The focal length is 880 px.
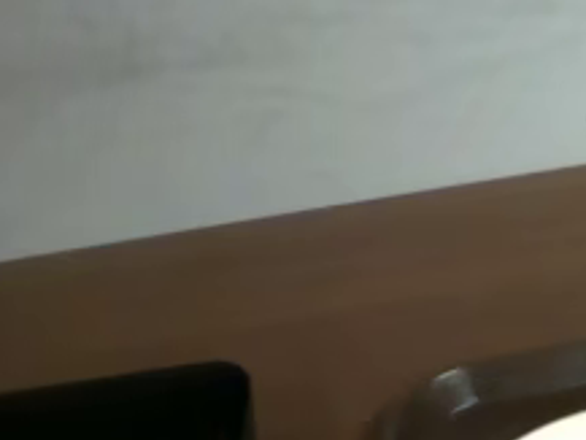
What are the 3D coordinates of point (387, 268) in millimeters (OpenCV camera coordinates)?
(58, 30, 530)

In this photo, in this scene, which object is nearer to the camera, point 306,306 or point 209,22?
point 306,306

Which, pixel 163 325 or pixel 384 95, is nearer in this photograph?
pixel 163 325

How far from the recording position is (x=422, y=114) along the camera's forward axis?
1.977 ft

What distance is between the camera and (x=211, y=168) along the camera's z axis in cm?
62.6

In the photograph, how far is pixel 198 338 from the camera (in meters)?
0.501

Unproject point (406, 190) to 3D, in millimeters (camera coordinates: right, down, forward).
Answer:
(82, -20, 625)

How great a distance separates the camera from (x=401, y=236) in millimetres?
566

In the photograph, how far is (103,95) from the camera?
610mm

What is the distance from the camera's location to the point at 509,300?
1.536 feet

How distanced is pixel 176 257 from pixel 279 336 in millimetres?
147

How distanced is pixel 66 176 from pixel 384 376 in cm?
30.7

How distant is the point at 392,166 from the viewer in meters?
0.618

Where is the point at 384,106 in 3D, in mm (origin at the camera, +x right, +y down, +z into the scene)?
(63, -76, 601)

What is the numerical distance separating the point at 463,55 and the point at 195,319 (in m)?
0.247

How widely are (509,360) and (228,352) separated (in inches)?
6.28

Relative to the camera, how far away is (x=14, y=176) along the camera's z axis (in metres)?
0.636

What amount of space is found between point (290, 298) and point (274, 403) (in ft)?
0.347

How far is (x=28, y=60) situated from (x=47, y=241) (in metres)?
0.131

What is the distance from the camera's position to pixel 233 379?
379 millimetres
